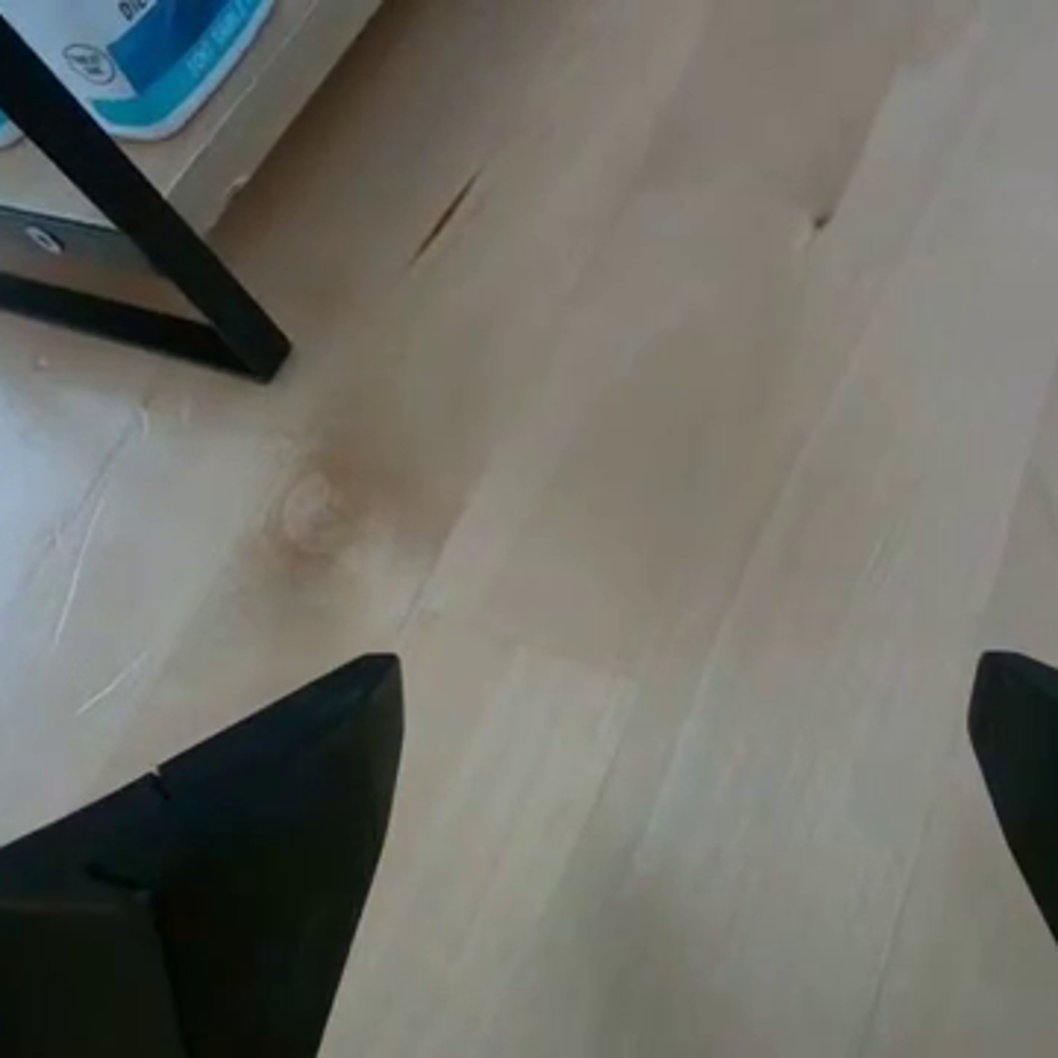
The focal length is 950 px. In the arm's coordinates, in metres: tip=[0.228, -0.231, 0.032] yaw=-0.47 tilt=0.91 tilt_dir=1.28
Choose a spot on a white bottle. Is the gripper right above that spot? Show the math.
White bottle: pixel (145, 54)
Spot straight below the gripper: (721, 804)
Gap right in the image: about -0.095 m
Gap up in the image: about 0.132 m
Image right, in the arm's axes = (cos(yaw), sin(yaw)) = (cos(-0.47), sin(-0.47)) = (0.892, -0.453)
Image up, in the arm's axes = (-sin(yaw), cos(yaw)) = (0.453, 0.892)
Move = gap right * image right + gap up * image up = -0.095 * (0.892, -0.453) + 0.132 * (0.453, 0.892) = (-0.025, 0.161) m
Goal = tip + move = (0.228, -0.231) + (-0.025, 0.161) = (0.203, -0.070) m
Distance to move = sqrt((-0.025)^2 + 0.161^2) = 0.163 m
Lined up (within 0.02 m)? 0.163 >= 0.02, so no
